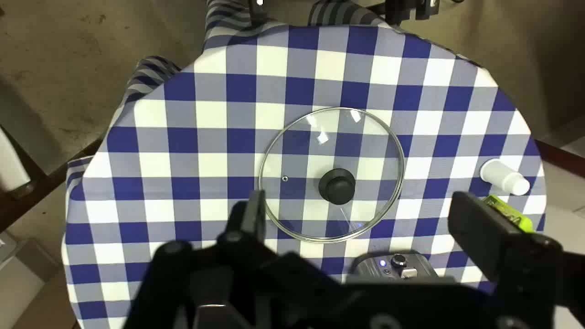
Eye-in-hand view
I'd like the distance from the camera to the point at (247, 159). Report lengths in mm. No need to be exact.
Roughly 543 mm

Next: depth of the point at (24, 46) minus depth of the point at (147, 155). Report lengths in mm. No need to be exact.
Roughly 673 mm

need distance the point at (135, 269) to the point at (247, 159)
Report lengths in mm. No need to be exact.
Roughly 288 mm

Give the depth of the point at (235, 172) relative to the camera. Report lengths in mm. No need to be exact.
Roughly 549 mm

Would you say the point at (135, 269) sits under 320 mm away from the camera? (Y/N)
N

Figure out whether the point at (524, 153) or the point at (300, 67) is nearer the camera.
The point at (300, 67)

